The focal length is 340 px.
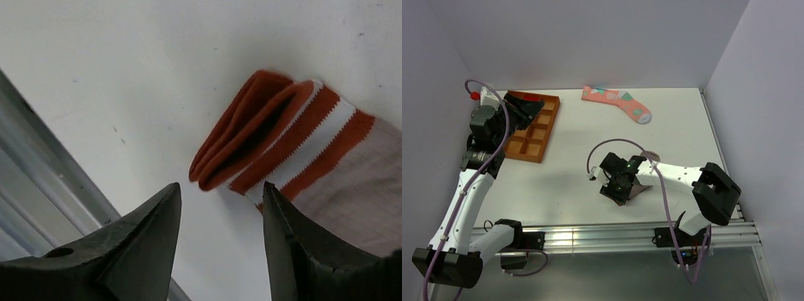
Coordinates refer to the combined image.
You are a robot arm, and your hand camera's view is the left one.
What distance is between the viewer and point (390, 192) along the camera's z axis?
157mm

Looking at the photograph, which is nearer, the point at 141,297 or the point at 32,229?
the point at 141,297

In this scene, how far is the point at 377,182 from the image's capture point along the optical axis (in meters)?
0.15

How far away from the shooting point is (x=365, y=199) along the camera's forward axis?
0.16 m

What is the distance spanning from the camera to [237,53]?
13.9 cm

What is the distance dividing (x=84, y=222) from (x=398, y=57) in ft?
0.64

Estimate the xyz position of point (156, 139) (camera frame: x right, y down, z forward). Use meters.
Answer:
(-0.022, -0.005, 0.172)

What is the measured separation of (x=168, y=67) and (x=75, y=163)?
0.268 ft

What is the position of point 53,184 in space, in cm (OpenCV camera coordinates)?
(-8.4, 1.9, 20.1)

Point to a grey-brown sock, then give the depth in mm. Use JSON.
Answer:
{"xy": [397, 195], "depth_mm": 157}

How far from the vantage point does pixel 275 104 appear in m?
0.14

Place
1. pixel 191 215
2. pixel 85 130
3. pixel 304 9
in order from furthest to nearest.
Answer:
pixel 191 215 > pixel 85 130 > pixel 304 9

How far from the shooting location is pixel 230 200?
18.8cm

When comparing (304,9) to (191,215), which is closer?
(304,9)

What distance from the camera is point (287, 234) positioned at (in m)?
0.09

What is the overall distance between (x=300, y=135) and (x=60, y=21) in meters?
0.11

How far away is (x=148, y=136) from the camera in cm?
17.2

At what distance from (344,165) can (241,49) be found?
0.07 meters
